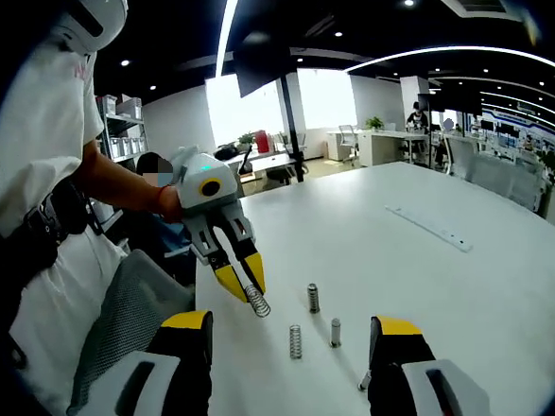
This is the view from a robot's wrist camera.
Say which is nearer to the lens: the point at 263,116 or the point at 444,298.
the point at 444,298

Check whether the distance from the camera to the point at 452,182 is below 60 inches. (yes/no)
yes

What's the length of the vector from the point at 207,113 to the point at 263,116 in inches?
48 inches

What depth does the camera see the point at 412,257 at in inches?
14 inches

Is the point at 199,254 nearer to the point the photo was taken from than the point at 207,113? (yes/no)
yes

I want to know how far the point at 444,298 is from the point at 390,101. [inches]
249 inches

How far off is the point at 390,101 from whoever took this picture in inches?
184 inches

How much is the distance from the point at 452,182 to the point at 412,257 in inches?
27 inches

